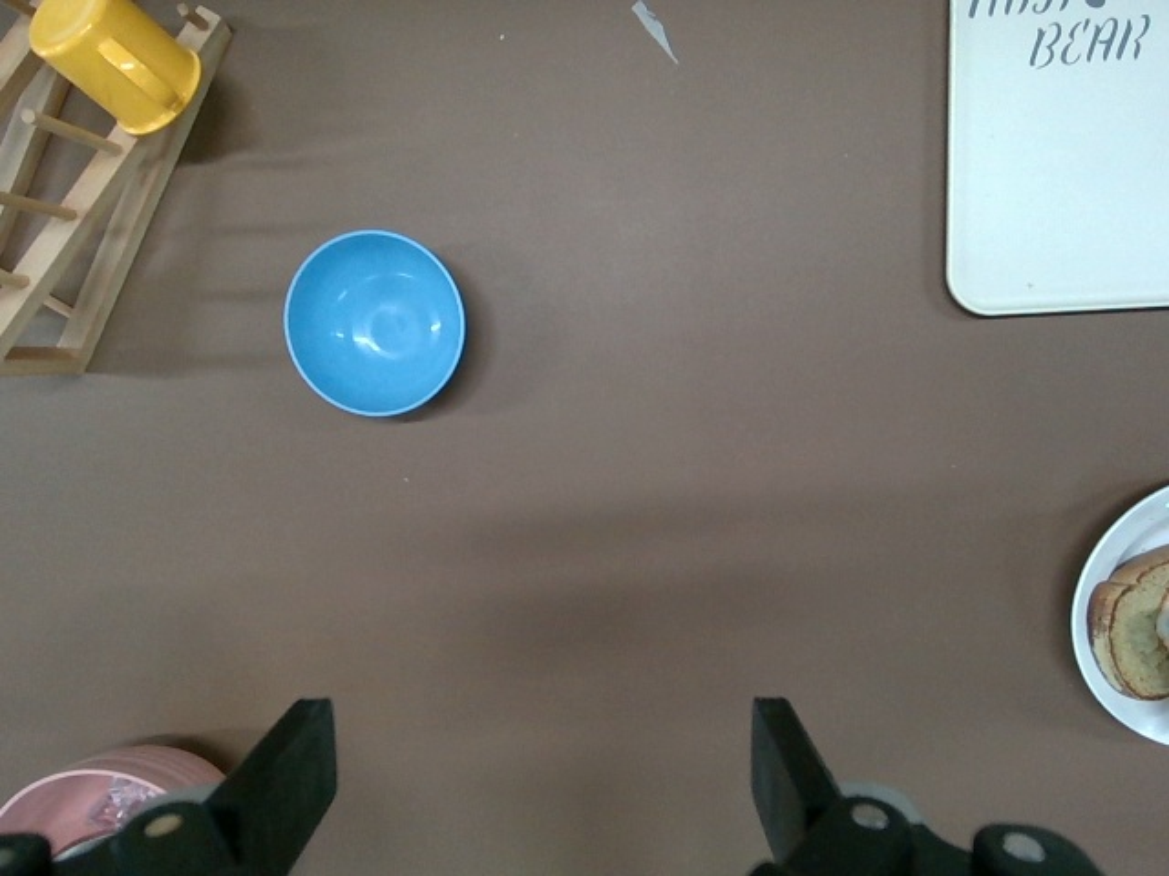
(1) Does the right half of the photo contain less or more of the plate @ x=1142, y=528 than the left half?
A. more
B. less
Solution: A.
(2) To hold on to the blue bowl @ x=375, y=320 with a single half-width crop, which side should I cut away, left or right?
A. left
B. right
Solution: B.
